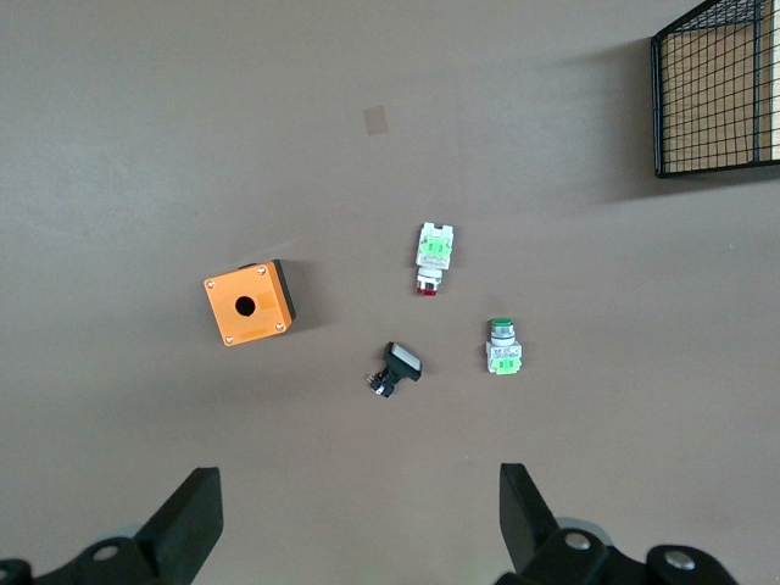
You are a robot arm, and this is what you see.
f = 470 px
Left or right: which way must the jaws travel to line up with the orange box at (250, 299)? left
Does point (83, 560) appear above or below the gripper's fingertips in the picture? below
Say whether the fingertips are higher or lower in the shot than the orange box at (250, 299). lower
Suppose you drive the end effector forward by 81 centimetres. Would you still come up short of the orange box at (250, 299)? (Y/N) N
